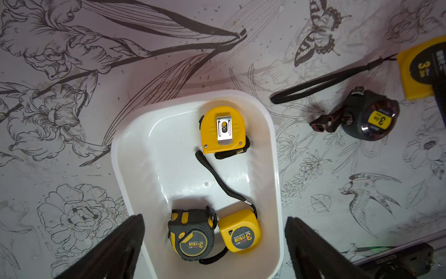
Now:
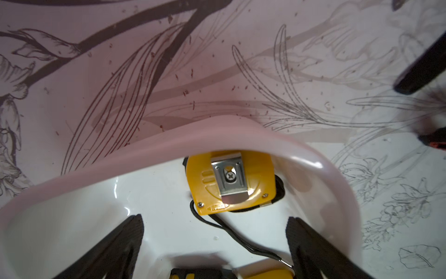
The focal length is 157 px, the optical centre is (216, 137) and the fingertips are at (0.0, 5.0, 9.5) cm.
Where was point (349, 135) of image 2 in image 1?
[281, 121]
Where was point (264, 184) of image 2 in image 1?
[240, 136]
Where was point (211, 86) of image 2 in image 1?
[216, 85]
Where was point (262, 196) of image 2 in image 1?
[238, 144]
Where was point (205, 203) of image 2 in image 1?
[208, 145]
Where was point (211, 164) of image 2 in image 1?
[216, 120]
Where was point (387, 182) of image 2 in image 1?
[300, 151]
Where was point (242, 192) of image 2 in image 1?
[229, 138]
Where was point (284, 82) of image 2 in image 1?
[251, 89]
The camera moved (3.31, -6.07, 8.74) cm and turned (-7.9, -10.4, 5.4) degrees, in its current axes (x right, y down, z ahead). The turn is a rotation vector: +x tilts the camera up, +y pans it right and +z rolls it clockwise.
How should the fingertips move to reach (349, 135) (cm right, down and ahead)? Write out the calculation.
Same point in image 1: (281, 121)
Lens distortion: small
Without the rotation = (281, 121) rotated by (7.9, 10.4, -5.4) degrees = (317, 87)
Parallax in y = 87 - 135 = -48 px
Pixels from centre = 87 - 137 = -50 px
Depth = (focal length * move down - pixels from centre * move ahead) / parallax = (157 * (-6.07) - (-50) * 8.74) / (-48) = (-952.99 - (-437)) / (-48) = -515.99 / (-48) = 10.7 cm
Right of the camera = (x - centre x) * depth / focal length = (349 - 216) * 10.7 / 157 = 9.1 cm
Down from the camera = (y - centre y) * depth / focal length = (135 - 137) * 10.7 / 157 = -0.1 cm
From the fingertips = (right, down, depth) - fingertips = (9.1, -0.1, 10.7) - (0.0, 5.0, 9.5) = (9.1, -5.1, 1.2) cm
Between the fingers? no
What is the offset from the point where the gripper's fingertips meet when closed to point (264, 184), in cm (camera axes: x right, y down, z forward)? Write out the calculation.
Same point in image 1: (240, 136)
Lens distortion: small
Without the rotation = (240, 136) rotated by (7.9, 10.4, -5.4) degrees = (270, 110)
Parallax in y = 110 - 184 = -74 px
Pixels from centre = 110 - 137 = -27 px
Depth = (focal length * move down - pixels from centre * move ahead) / parallax = (157 * (-6.07) - (-27) * 8.74) / (-74) = (-952.99 - (-235.98)) / (-74) = -717.01 / (-74) = 9.7 cm
Right of the camera = (x - centre x) * depth / focal length = (264 - 216) * 9.7 / 157 = 3.0 cm
Down from the camera = (y - centre y) * depth / focal length = (184 - 137) * 9.7 / 157 = 2.9 cm
From the fingertips = (right, down, depth) - fingertips = (3.0, 2.9, 9.7) - (0.0, 5.0, 9.5) = (3.0, -2.1, 0.2) cm
Between the fingers? no
